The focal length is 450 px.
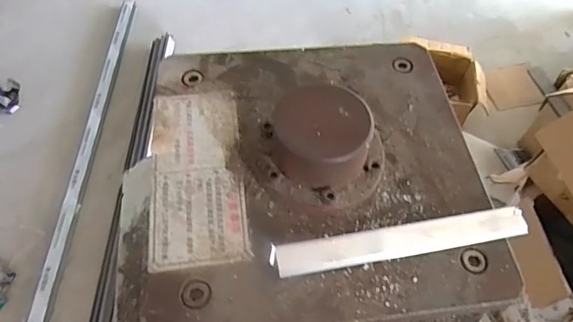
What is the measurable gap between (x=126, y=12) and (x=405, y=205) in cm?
199.9

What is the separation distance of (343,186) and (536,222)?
1.126 metres

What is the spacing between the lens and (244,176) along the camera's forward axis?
30.2cm

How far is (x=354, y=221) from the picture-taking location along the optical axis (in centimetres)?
28.6

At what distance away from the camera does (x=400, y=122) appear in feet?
1.093

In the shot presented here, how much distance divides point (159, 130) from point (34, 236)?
4.448ft

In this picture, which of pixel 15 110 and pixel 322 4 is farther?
pixel 322 4

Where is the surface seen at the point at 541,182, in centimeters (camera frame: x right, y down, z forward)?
(70.6, 5.9, 122.3)

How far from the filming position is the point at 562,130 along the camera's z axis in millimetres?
1028

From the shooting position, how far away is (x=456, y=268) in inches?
10.69

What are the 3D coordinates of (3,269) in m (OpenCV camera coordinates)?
(-0.871, 0.336, 1.408)

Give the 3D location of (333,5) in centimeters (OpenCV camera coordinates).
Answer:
(22.2, -73.5, 213.5)

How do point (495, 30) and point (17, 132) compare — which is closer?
point (17, 132)

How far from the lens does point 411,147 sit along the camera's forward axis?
12.63 inches

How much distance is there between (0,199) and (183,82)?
1478mm

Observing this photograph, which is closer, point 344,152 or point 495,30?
point 344,152

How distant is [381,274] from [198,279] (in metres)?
0.109

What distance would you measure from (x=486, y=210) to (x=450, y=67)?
1.629 metres

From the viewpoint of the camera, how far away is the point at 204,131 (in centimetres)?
32.2

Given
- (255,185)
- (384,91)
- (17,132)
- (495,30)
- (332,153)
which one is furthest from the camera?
(495,30)

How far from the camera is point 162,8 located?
2.091 meters

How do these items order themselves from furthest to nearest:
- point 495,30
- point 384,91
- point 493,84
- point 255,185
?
point 495,30 > point 493,84 > point 384,91 > point 255,185

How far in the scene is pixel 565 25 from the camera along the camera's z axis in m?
2.171
